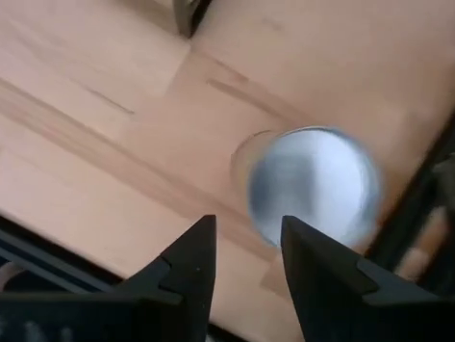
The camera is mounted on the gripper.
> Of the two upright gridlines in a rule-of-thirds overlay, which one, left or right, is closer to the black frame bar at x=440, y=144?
right
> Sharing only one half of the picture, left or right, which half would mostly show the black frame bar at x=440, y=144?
right
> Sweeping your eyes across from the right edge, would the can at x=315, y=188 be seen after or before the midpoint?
before
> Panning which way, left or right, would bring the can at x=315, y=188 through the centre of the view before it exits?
right
